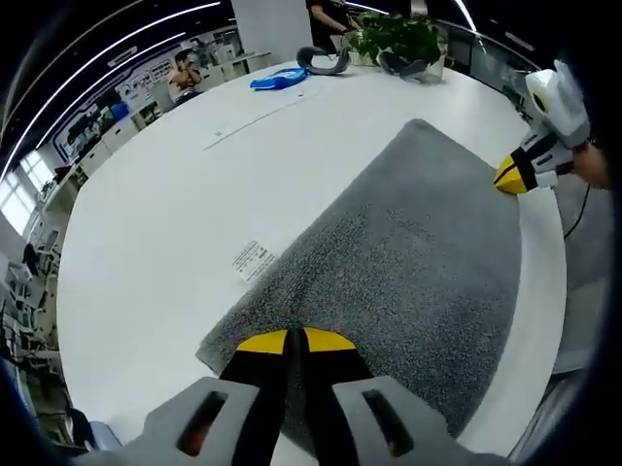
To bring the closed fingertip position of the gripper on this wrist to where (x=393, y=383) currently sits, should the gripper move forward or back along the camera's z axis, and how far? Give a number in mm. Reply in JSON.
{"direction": "back", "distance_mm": 70}

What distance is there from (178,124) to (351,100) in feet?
1.48

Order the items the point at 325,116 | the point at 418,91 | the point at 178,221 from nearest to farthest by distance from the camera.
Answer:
the point at 178,221
the point at 325,116
the point at 418,91

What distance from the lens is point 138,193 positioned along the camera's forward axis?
0.26 m

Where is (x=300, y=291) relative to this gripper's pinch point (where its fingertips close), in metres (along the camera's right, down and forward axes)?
(0.001, -0.016, 0.000)

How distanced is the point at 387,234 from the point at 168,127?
629 millimetres

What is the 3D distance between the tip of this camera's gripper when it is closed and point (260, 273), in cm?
3.8

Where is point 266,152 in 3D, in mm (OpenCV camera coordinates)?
(-47, -108, 250)

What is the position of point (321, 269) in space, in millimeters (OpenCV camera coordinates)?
(11, 21, 131)

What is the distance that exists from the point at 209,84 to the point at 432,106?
8.194 ft

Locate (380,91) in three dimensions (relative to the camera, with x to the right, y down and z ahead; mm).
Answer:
(181, -338, 371)

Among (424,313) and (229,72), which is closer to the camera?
(424,313)

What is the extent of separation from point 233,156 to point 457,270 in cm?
28.4

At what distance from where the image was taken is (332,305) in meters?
0.12

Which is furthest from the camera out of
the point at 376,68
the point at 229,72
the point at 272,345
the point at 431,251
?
the point at 229,72

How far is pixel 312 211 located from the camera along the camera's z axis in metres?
0.18

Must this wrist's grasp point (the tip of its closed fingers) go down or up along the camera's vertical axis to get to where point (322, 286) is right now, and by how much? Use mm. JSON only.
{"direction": "up", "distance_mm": 19}

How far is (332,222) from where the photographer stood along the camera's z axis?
0.488 ft

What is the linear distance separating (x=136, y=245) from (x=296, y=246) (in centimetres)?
20.8

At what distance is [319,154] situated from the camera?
232 millimetres

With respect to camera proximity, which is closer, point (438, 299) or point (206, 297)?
point (438, 299)

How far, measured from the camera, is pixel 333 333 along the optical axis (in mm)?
98

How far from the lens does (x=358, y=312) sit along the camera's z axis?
0.371 feet

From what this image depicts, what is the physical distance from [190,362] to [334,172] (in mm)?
223

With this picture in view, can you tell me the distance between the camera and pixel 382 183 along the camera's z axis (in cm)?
16.5

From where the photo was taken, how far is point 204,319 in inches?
5.39

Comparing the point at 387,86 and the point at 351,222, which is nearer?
the point at 351,222
